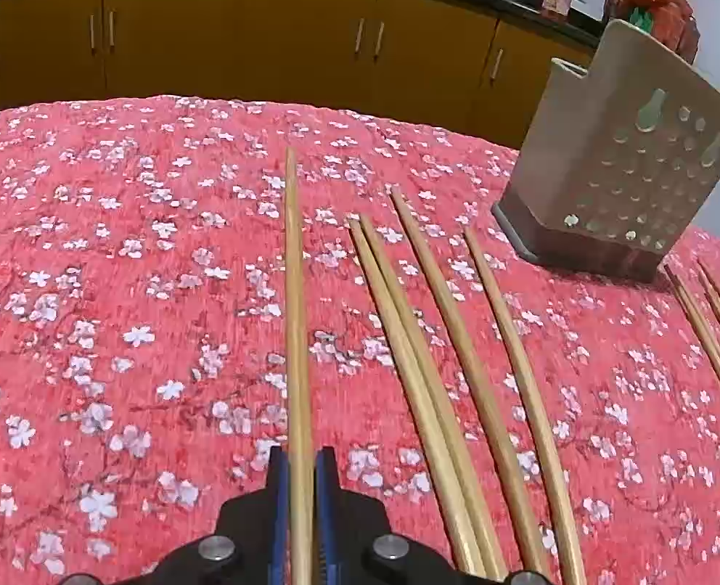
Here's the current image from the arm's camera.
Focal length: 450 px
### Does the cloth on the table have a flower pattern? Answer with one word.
Yes

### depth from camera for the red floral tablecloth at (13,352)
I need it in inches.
4.9in

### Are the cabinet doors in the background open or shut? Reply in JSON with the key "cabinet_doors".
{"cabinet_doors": "shut"}

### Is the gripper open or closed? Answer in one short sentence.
The gripper is nearly closed, with its jaws on either side of a chopstick.

